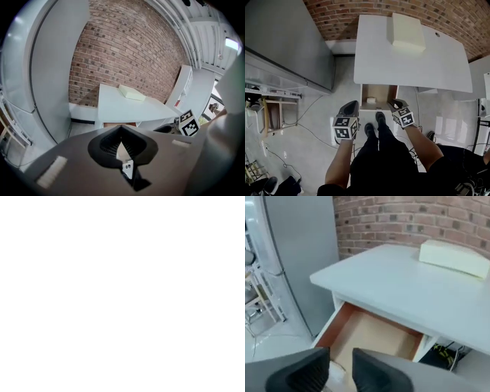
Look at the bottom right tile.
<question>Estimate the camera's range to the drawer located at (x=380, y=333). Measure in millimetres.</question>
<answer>It's roughly 393 mm from the lens.</answer>
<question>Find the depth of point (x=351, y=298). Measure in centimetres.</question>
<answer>The camera is 30 cm from point (x=351, y=298).</answer>
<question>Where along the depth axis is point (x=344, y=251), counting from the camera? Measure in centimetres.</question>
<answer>It's roughly 89 cm from the lens.</answer>
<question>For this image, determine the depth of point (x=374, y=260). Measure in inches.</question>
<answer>I'd estimate 15 in.</answer>
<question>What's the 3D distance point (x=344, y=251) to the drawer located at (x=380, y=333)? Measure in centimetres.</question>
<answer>That's roughly 76 cm.</answer>
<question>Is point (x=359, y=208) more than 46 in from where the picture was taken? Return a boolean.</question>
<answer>false</answer>
